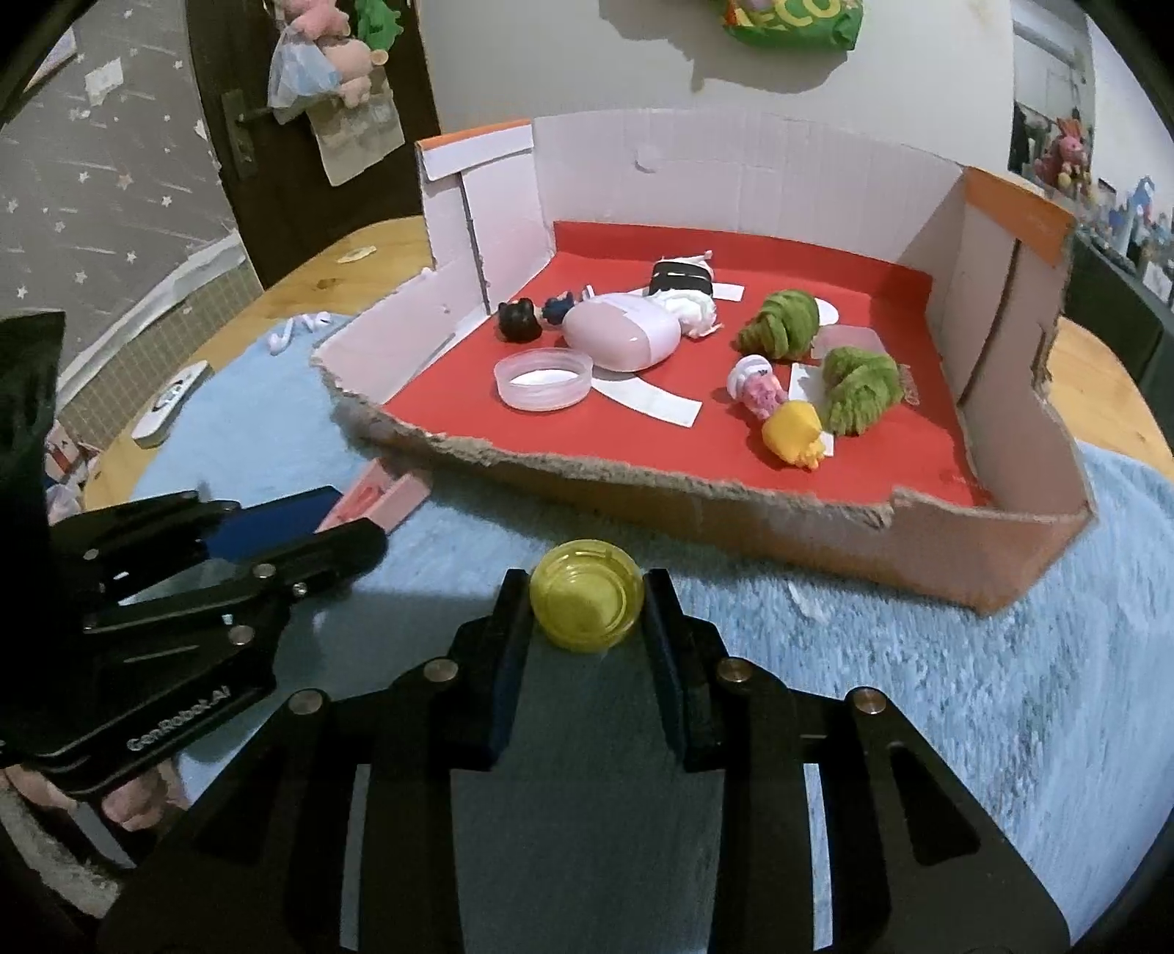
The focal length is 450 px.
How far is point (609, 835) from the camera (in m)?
0.085
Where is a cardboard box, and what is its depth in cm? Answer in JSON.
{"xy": [734, 507], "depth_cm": 9.1}
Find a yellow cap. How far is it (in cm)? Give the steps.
Location: (588, 604)
Endpoints: (587, 539), (587, 653)
Size in the image = 653 - 539 = 114 px
Physical size ~ 3.1 cm
Distance = focal length * physical size / size in the image = 450 * 3.1 / 114 = 12.2 cm
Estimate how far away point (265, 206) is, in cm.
77.9
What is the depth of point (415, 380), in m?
0.213
